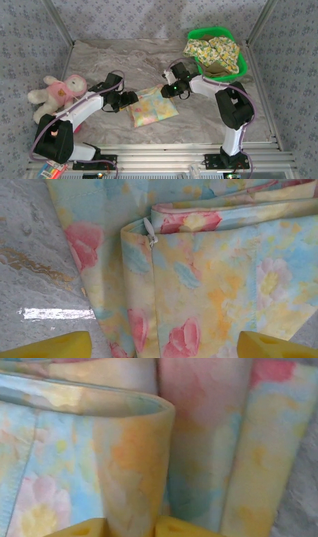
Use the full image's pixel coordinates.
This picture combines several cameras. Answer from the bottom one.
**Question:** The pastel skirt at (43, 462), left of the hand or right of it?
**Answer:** My answer: left.

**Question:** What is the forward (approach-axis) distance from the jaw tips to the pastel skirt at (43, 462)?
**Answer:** 5cm from the fingertips.

